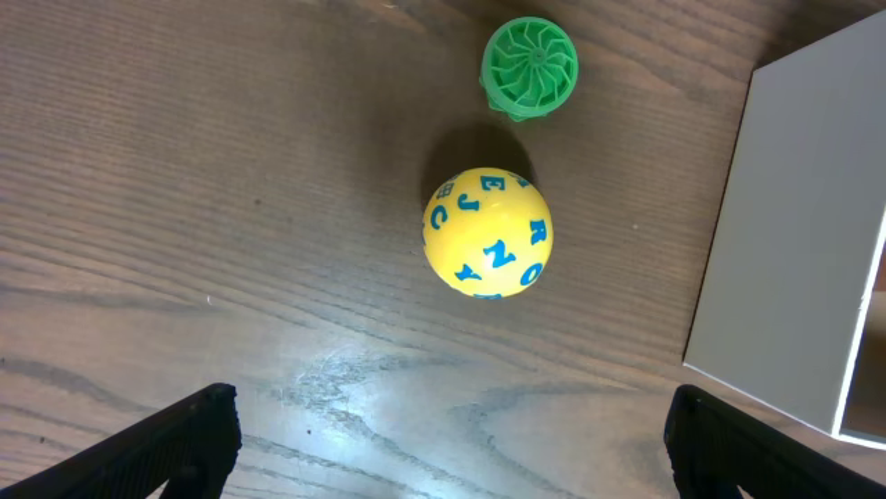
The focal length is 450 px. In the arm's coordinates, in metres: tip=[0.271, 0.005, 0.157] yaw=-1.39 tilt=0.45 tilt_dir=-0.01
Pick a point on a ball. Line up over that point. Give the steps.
Ball: pixel (487, 229)
Where the gripper would land: (418, 304)
Gap right in the picture ≈ 0.029 m
Gap up in the picture ≈ 0.041 m
Picture right, in the arm's axes = (cos(yaw), sin(yaw)) = (cos(-1.39), sin(-1.39)) = (0.180, -0.984)
Picture up, in the arm's axes = (-sin(yaw), cos(yaw)) = (0.984, 0.180)
Move = gap right * picture right + gap up * picture up = 0.029 * (0.180, -0.984) + 0.041 * (0.984, 0.180) = (0.046, -0.021) m
Goal = tip + move = (0.271, 0.005) + (0.046, -0.021) = (0.317, -0.016) m
Length of the move = sqrt(0.046^2 + (-0.021)^2) = 0.051 m
Lined up to begin with (within 0.02 m)? 0.051 >= 0.02, so no
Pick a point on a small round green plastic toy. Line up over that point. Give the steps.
Small round green plastic toy: pixel (530, 57)
Where the gripper would land: (418, 304)
Gap right in the picture ≈ 0.057 m
Gap up in the picture ≈ 0.133 m
Picture right, in the arm's axes = (cos(yaw), sin(yaw)) = (cos(-1.39), sin(-1.39)) = (0.180, -0.984)
Picture up, in the arm's axes = (-sin(yaw), cos(yaw)) = (0.984, 0.180)
Move = gap right * picture right + gap up * picture up = 0.057 * (0.180, -0.984) + 0.133 * (0.984, 0.180) = (0.141, -0.032) m
Goal = tip + move = (0.271, 0.005) + (0.141, -0.032) = (0.412, -0.027) m
Length of the move = sqrt(0.141^2 + (-0.032)^2) = 0.145 m
Lined up to begin with (within 0.02 m)? 0.145 >= 0.02, so no
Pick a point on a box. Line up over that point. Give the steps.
Box: pixel (789, 325)
Where the gripper would land: (418, 304)
Gap right in the picture ≈ 0.169 m
Gap up in the picture ≈ -0.001 m
Picture right, in the arm's axes = (cos(yaw), sin(yaw)) = (cos(-1.39), sin(-1.39)) = (0.180, -0.984)
Picture up, in the arm's axes = (-sin(yaw), cos(yaw)) = (0.984, 0.180)
Move = gap right * picture right + gap up * picture up = 0.169 * (0.180, -0.984) + (-0.001) * (0.984, 0.180) = (0.029, -0.166) m
Goal = tip + move = (0.271, 0.005) + (0.029, -0.166) = (0.300, -0.161) m
Length of the move = sqrt(0.029^2 + (-0.166)^2) = 0.169 m
Lined up to begin with (within 0.02 m)? 0.169 >= 0.02, so no
